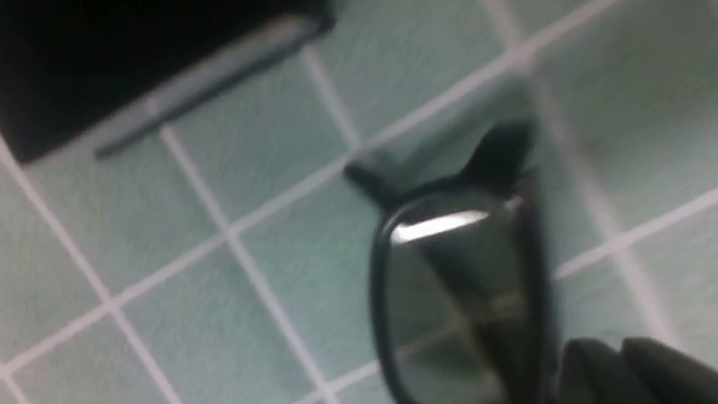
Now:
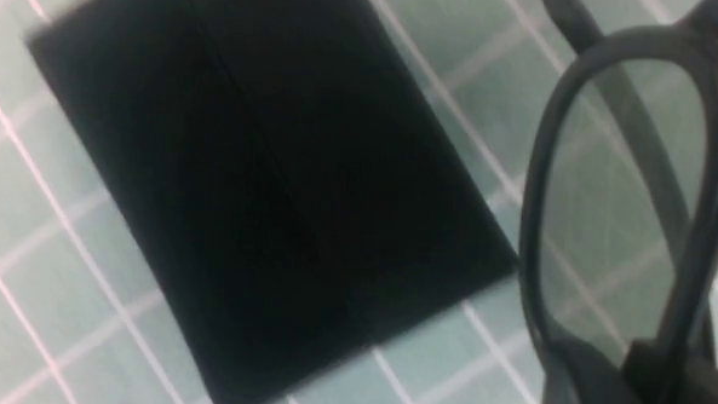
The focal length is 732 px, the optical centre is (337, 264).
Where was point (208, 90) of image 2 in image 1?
out of view
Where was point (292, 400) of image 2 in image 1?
[169, 136]
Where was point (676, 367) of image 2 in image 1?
on the gripper
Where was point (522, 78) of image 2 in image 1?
out of view
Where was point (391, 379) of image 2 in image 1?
[327, 103]
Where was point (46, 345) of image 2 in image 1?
out of view
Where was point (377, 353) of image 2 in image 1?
[304, 58]
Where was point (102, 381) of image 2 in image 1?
out of view
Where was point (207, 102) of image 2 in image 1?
out of view
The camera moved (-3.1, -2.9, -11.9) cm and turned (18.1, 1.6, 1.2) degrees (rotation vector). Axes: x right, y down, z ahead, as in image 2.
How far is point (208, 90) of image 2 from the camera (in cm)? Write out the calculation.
Same point in image 1: out of view, so can't triangulate
Depth by eye ≈ 28.7 cm
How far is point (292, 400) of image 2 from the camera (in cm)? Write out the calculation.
Same point in image 1: (169, 136)
Lens distortion: small
Corrected for the turn = (169, 136) rotated by (-18.1, -1.6, -1.2) degrees = (148, 373)
Parallax in x = 148 - 292 = -144 px
Pixels from centre = 148 - 337 = -189 px
Depth = (focal length * move right - pixels from centre * move ahead) / parallax = (732 * (-3.1) - (-189) * (-11.9)) / (-144) = (-2269.2 - 2249.1) / (-144) = -4518.3 / (-144) = 31.4 cm
